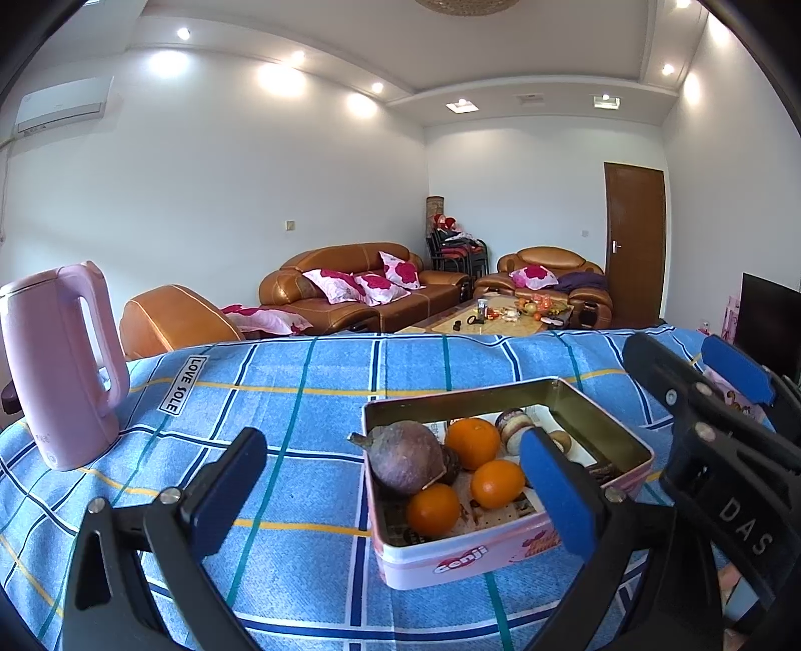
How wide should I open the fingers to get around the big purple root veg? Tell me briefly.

Somewhere near 4.5 centimeters.

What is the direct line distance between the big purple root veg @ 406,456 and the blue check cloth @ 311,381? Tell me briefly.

Approximately 17.9 centimeters.

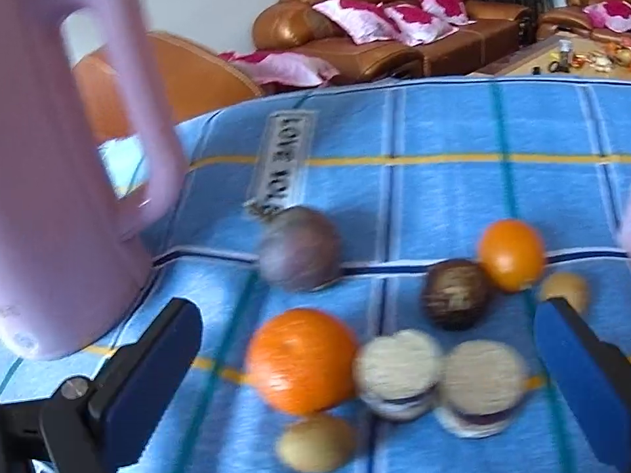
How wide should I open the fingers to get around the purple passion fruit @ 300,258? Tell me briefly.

Somewhere near 4.3 centimeters.

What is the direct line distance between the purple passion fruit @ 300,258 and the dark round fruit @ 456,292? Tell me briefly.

Approximately 7.9 centimeters.

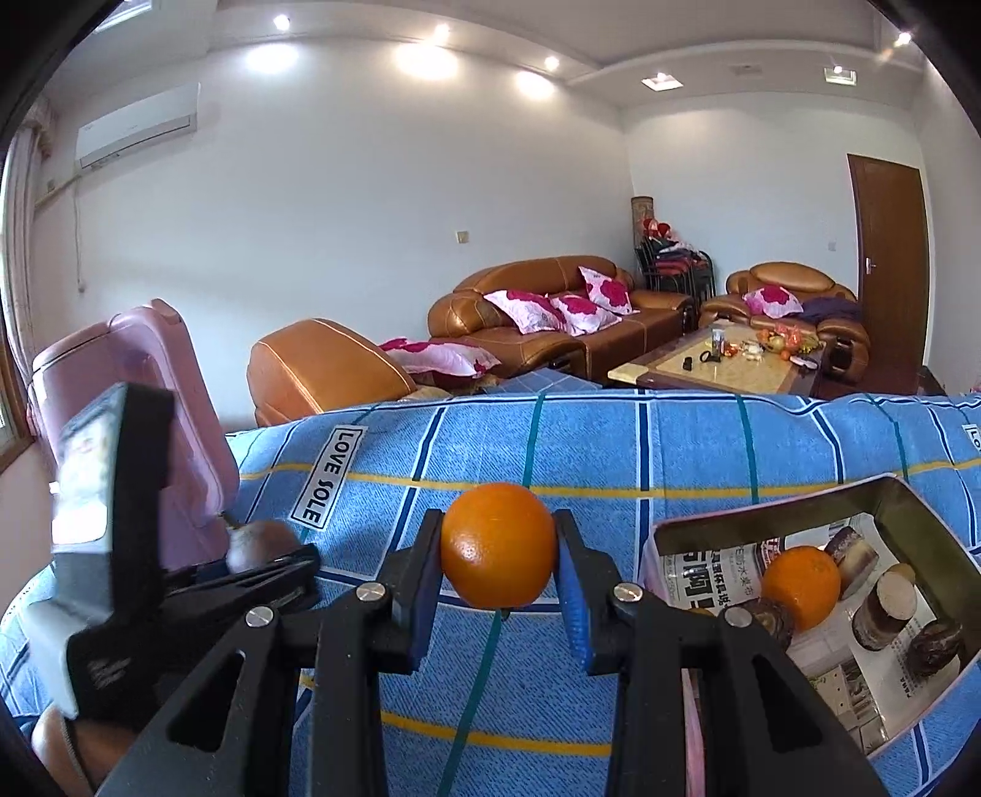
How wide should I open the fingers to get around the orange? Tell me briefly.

Somewhere near 3.3 centimeters.

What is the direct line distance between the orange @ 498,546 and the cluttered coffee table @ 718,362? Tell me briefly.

Approximately 160.2 centimeters.

